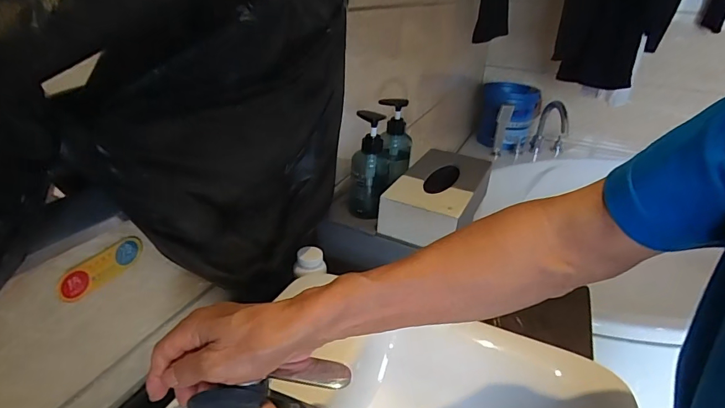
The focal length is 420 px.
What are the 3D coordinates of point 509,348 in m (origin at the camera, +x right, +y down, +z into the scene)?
(0.185, 0.183, 0.528)

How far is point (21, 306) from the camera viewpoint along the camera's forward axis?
0.309 m

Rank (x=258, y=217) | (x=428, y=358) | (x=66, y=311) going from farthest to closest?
(x=428, y=358) → (x=258, y=217) → (x=66, y=311)

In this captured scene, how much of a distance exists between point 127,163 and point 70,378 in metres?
0.212

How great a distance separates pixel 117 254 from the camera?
14.83 inches

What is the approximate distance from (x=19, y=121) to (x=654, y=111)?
1953mm

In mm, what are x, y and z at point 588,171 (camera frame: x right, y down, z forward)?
(945, -135, 1750)

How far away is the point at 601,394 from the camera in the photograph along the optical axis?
1.494 feet

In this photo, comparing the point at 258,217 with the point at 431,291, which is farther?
the point at 258,217

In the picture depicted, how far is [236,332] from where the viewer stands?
0.998ft

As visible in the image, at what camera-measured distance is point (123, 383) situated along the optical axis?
41.7 centimetres

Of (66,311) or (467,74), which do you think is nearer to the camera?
(66,311)

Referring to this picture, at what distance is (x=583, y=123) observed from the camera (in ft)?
5.883

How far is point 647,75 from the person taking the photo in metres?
1.566

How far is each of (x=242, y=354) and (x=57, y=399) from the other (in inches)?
7.69

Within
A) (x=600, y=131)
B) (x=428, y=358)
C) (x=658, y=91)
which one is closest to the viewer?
(x=428, y=358)

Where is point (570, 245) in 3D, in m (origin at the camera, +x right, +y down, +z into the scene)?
(0.154, 0.031, 0.310)

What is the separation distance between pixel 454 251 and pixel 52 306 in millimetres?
321

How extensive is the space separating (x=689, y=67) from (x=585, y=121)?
38.2 cm

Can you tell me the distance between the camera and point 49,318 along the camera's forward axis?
1.094ft

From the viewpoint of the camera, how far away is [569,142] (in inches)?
74.03

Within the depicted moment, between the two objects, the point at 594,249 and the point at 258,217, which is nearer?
the point at 594,249

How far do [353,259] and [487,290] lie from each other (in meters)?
0.388
